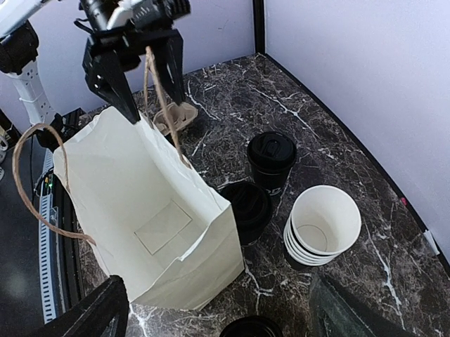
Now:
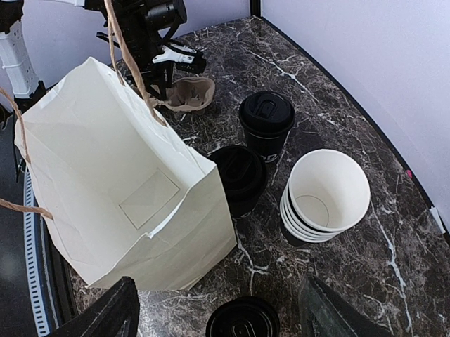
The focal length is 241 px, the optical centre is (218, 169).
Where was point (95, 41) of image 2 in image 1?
hidden
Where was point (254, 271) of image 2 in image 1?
[260, 293]
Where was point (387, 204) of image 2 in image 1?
[382, 230]
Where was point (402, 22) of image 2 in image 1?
[394, 62]
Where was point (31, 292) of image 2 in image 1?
[45, 310]
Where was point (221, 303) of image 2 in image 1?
[230, 322]
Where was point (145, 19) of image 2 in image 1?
moved
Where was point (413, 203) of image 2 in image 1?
[407, 228]
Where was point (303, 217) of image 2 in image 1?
[304, 244]
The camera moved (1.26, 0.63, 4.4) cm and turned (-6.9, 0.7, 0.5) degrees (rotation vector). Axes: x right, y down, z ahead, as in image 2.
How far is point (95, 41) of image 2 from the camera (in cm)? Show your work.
Same point in image 1: hidden, so can't triangulate
Estimated depth: about 63.7 cm
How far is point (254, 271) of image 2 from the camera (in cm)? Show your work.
Same point in image 1: (260, 293)
Lens distortion: too large to triangulate
Estimated depth: about 35.5 cm
